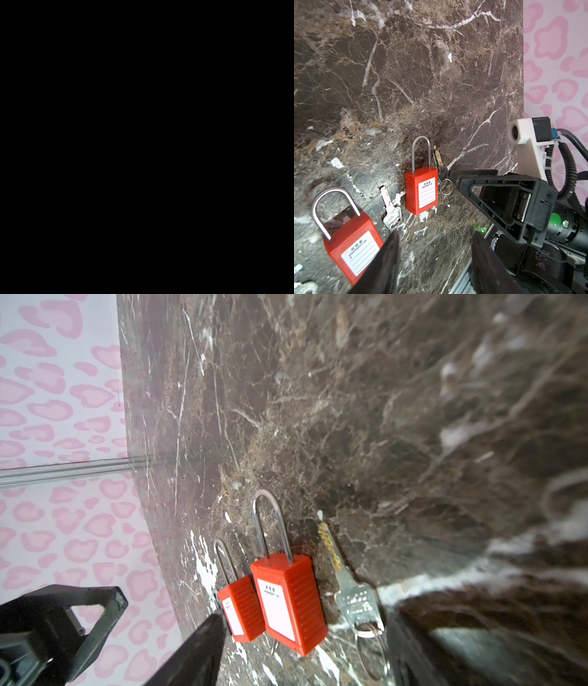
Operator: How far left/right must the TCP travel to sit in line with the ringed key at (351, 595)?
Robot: Right by 1.0 in.
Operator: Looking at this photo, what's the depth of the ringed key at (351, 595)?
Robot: 4.4 in.
